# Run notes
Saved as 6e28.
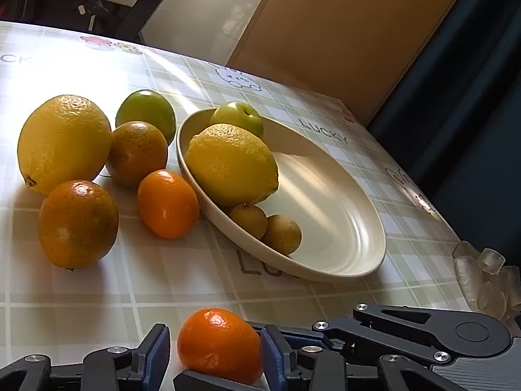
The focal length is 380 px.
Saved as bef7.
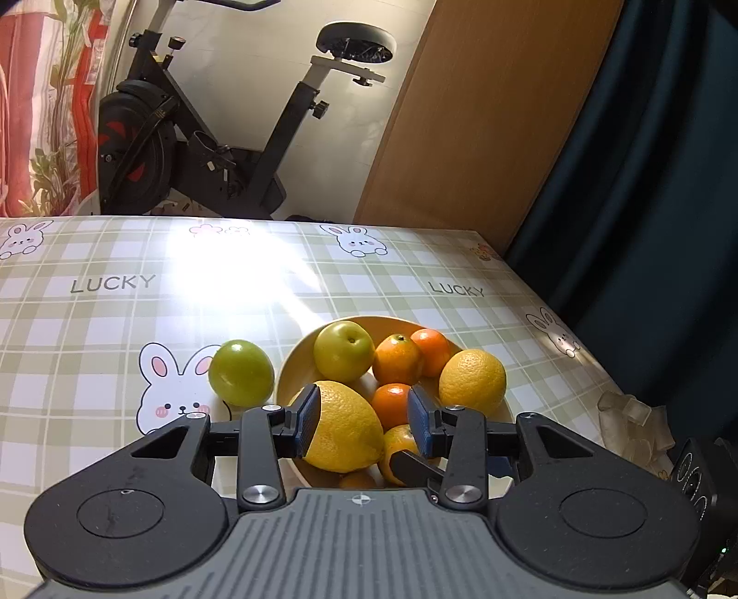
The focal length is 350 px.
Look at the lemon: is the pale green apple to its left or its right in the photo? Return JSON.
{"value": "left"}
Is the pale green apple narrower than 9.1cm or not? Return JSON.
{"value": true}
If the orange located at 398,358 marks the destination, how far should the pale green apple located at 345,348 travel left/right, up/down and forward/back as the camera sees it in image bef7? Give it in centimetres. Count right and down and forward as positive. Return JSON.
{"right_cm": 3.9, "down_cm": 0.9, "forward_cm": 0.9}
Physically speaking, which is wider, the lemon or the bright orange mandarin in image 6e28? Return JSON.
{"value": "lemon"}
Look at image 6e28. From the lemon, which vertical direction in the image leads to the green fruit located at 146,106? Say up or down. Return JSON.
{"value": "up"}
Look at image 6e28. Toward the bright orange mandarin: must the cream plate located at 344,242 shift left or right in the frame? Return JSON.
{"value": "left"}
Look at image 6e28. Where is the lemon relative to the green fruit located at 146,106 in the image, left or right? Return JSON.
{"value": "right"}
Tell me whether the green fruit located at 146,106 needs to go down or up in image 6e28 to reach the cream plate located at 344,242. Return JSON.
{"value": "down"}
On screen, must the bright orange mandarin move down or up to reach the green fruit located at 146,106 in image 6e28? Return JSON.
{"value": "up"}
